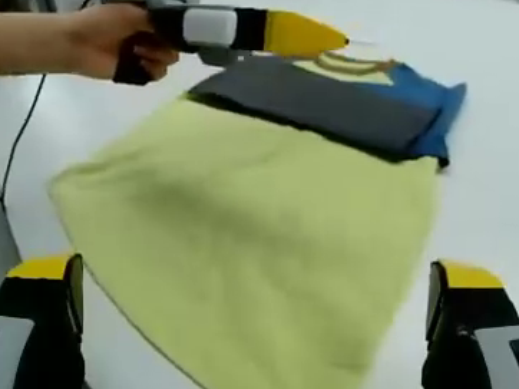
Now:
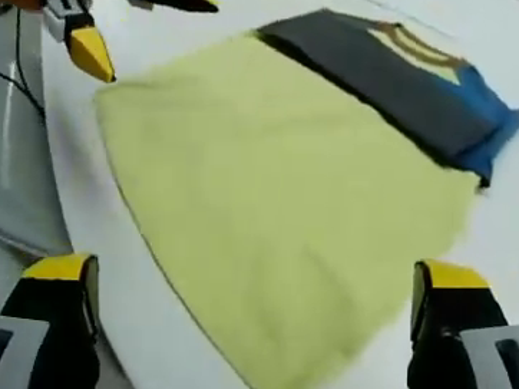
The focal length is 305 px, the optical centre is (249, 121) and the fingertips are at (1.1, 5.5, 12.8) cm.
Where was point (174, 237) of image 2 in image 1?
[150, 304]
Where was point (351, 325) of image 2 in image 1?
[349, 338]
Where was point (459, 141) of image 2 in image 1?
[405, 134]
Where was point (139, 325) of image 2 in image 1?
out of view
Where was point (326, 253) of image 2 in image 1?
[302, 277]
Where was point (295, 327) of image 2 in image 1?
[293, 357]
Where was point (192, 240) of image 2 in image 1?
[168, 301]
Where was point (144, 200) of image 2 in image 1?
[113, 275]
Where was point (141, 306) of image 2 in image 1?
[131, 373]
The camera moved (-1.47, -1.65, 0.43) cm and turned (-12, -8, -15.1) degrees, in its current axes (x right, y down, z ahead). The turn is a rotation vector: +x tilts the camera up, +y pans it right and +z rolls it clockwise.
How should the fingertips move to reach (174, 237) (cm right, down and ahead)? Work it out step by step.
Match in image 1: (150, 304)
Lens distortion: too large to triangulate
Depth by eye ≈ 20.6 cm
Right of the camera ≈ -5.5 cm
Down from the camera ≈ 8.5 cm
From the fingertips = (right, down, depth) − fingertips = (-5.5, 8.5, 20.6) − (1.1, 5.5, 12.8) = (-6.6, 3.0, 7.8) cm
Would the fingertips close on that exact spot? no
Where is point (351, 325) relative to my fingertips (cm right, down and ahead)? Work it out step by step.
Match in image 1: (349, 338)
Lens distortion: too large to triangulate
Depth by eye ≈ 14.9 cm
Right of the camera ≈ 6.2 cm
Down from the camera ≈ 12.5 cm
From the fingertips = (right, down, depth) − fingertips = (6.2, 12.5, 14.9) − (1.1, 5.5, 12.8) = (5.1, 7.0, 2.1) cm
Would the fingertips close on that exact spot? no
